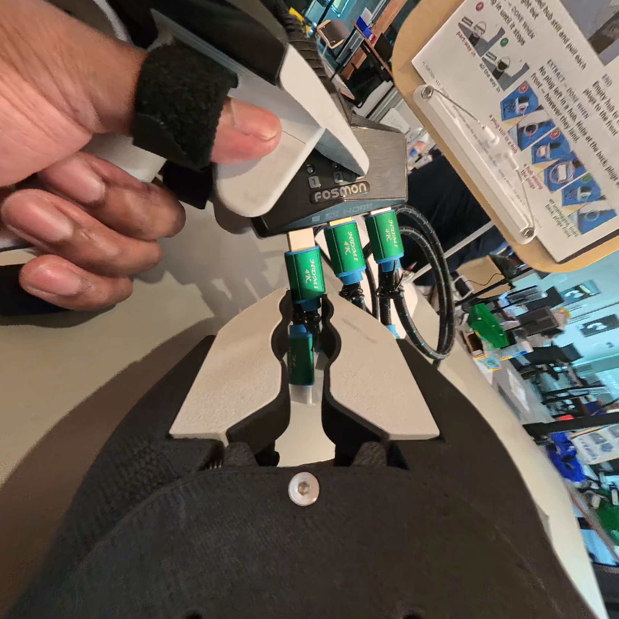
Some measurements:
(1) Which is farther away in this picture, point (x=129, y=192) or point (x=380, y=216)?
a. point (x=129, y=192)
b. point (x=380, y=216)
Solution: b.
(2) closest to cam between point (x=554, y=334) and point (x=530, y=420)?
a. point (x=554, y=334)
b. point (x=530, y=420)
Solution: b.
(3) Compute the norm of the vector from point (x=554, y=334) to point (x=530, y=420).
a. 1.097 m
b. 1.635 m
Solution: b.
